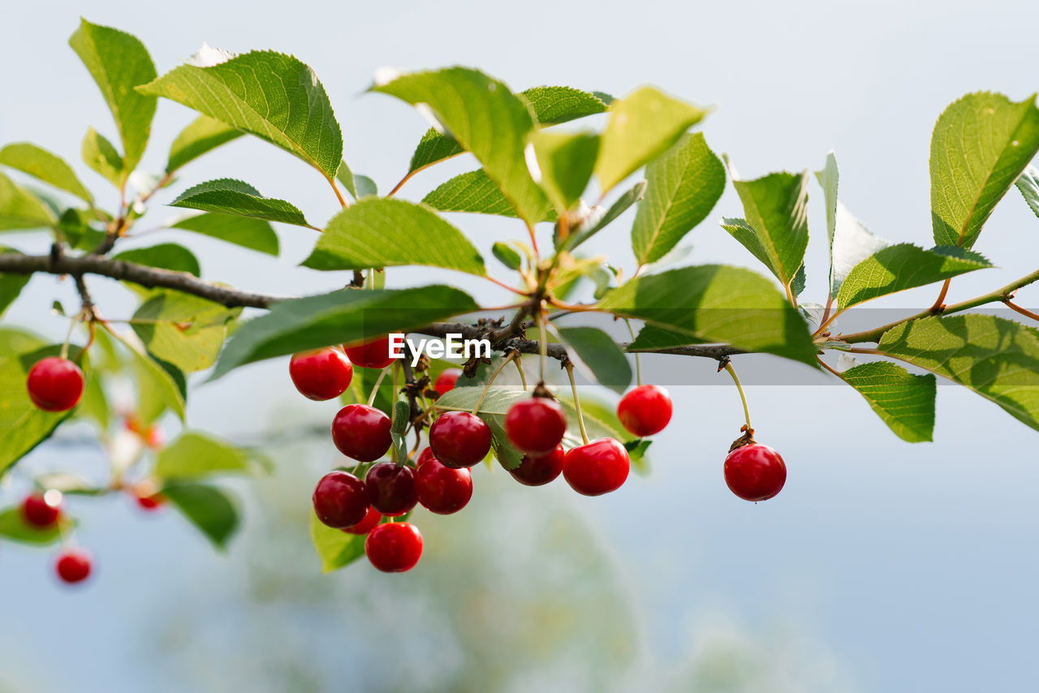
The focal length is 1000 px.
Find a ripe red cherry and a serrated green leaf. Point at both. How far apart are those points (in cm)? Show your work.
Ripe red cherry: pixel (321, 373), depth ≈ 30.8 cm
Serrated green leaf: pixel (263, 103), depth ≈ 29.7 cm
Offset across the image ≈ 8.2 cm
Depth offset = 30.8 - 29.7 = 1.1 cm
Total distance = sqrt(offset across the image^2 + depth offset^2) = sqrt(8.2^2 + 1.1^2) = 8.3 cm
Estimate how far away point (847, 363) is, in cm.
30.2
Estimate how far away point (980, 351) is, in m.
0.28
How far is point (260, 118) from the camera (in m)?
0.30
